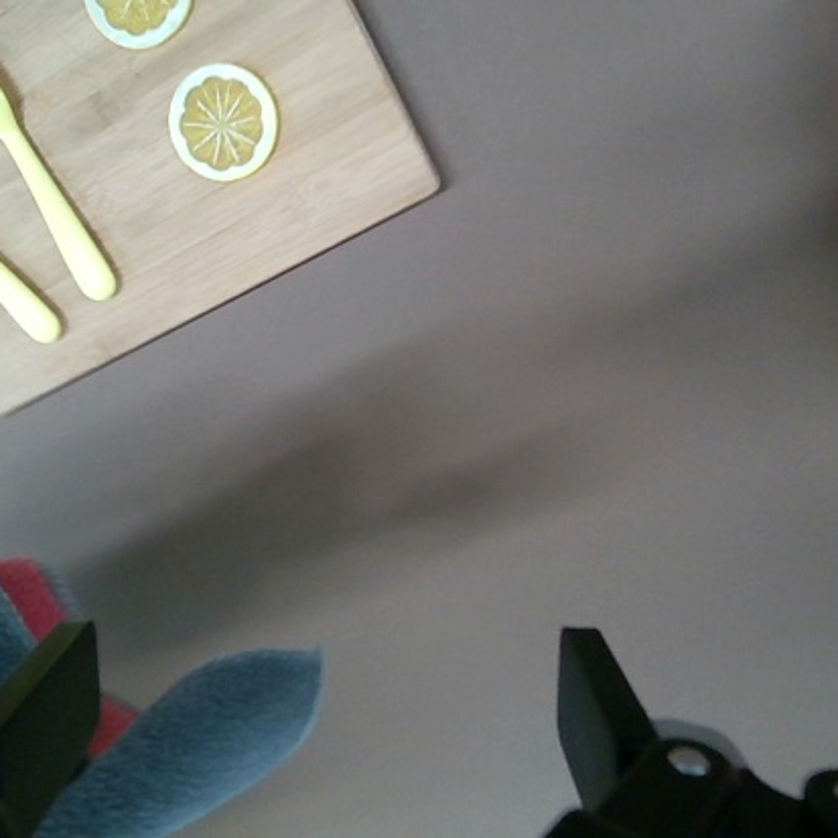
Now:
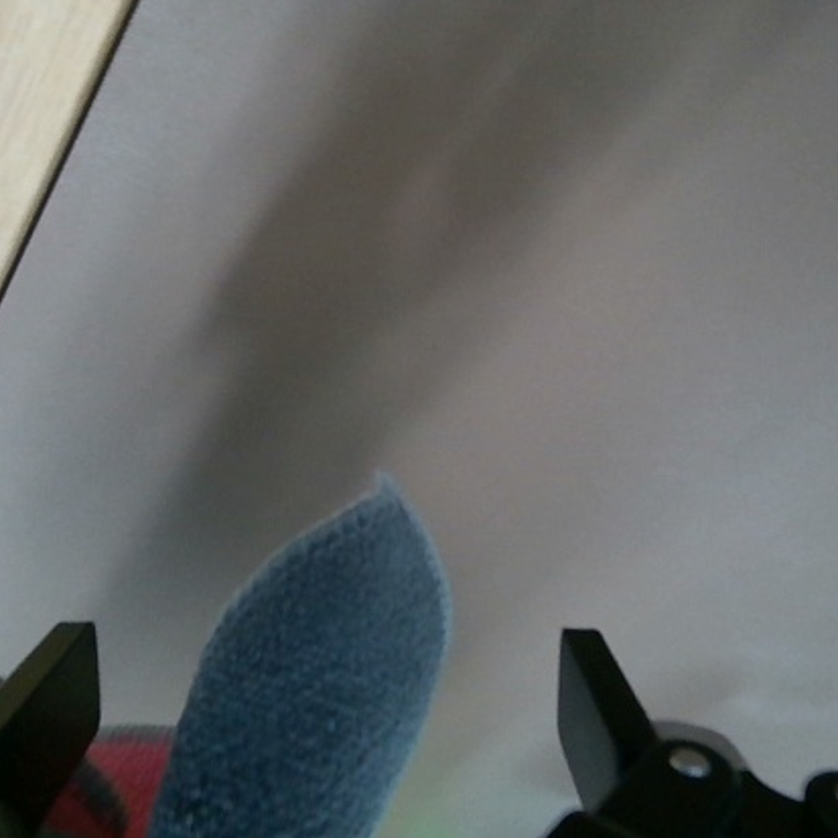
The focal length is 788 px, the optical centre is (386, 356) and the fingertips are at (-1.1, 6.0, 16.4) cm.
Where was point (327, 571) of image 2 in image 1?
[268, 673]
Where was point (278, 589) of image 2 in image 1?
[242, 667]
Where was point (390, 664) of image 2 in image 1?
[266, 736]
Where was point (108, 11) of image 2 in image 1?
[302, 255]
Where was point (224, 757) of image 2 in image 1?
[151, 746]
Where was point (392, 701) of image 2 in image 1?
[257, 754]
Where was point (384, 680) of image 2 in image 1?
[259, 741]
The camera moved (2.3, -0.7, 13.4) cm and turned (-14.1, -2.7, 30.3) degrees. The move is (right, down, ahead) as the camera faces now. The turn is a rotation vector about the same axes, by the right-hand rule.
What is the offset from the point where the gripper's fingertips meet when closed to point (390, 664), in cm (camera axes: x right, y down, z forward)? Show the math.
In image 1: (266, 736)
Lens distortion: small
Corrected for the turn = (266, 736) rotated by (14.1, 2.7, -30.3) degrees = (453, 524)
Disparity in y = 524 - 664 = -140 px
Pixels from centre = 524 - 356 = 168 px
Depth = (focal length × move down - pixels from centre × move ahead) / disparity = (788 × (-0.7) - 168 × 13.4) / (-140) = (-551.6 - 2251.2) / (-140) = -2802.8 / (-140) = 20.0 cm
Right of the camera = (x - centre x) × depth / focal length = (390 - 386) × 20.0 / 788 = 0.1 cm
Down from the camera = (y - centre y) × depth / focal length = (664 - 356) × 20.0 / 788 = 7.8 cm
From the fingertips = (right, down, depth) - fingertips = (0.1, 7.8, 20.0) - (-1.1, 6.0, 16.4) = (1.2, 1.8, 3.6) cm
Between the fingers? no
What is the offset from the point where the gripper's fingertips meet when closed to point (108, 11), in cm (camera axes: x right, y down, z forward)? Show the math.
In image 1: (302, 255)
Lens distortion: small
Corrected for the turn = (302, 255) rotated by (14.1, 2.7, -30.3) degrees = (241, 109)
Disparity in x = 241 - 108 = 133 px
Pixels from centre = 241 - 386 = -145 px
Depth = (focal length × move right - pixels from centre × move ahead) / disparity = (788 × 2.3 - (-145) × 13.4) / 133 = (1812.4 - (-1943)) / 133 = 3755.4 / 133 = 28.2 cm
Right of the camera ≈ -10.1 cm
Down from the camera ≈ -12.5 cm
From the fingertips = (right, down, depth) - fingertips = (-10.1, -12.5, 28.2) - (-1.1, 6.0, 16.4) = (-9.0, -18.5, 11.8) cm
Between the fingers? no
